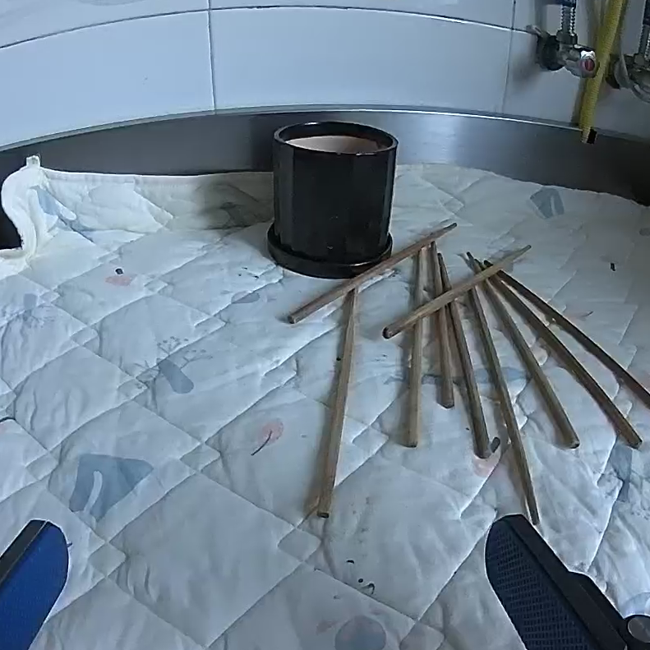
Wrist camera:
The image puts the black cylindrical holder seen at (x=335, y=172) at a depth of 362 mm.
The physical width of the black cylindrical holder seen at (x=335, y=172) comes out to 97 mm.
